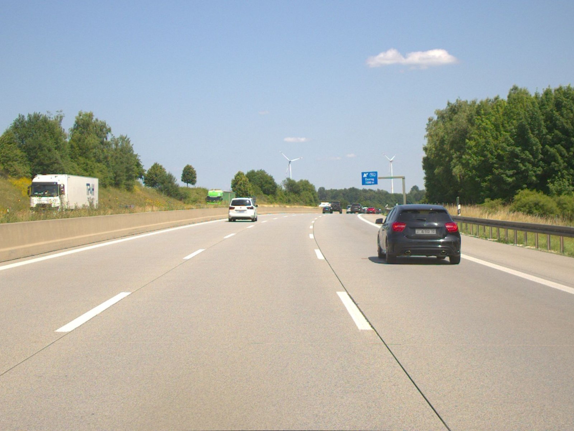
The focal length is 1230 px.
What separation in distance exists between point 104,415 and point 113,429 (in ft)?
1.97

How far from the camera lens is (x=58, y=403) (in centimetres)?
919

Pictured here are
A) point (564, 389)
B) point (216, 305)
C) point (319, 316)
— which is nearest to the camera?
point (564, 389)

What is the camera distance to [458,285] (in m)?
21.9

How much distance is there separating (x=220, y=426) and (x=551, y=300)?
11.6m

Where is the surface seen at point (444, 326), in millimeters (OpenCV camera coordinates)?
(1907, 1333, 14905)

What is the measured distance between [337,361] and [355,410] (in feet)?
8.84

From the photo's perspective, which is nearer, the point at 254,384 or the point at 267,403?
the point at 267,403

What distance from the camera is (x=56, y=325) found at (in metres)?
14.7

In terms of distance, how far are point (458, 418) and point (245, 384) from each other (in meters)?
2.13

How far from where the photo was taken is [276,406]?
9.06m

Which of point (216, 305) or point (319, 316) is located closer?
point (319, 316)

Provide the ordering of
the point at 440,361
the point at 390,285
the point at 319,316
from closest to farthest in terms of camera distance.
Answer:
the point at 440,361, the point at 319,316, the point at 390,285

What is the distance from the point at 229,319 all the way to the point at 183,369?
4613 mm

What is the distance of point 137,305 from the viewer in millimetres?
17409

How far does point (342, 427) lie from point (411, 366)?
3.12 m

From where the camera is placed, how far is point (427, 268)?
27.1m

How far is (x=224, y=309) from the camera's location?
16.9 meters

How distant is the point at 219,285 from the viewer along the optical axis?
21.4m

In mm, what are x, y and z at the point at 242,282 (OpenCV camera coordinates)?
(-801, 1214, 22296)

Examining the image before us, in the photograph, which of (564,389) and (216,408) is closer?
(216,408)

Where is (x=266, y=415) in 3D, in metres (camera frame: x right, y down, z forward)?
(-0.15, 1.41, 8.79)

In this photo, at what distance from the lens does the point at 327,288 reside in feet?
69.0
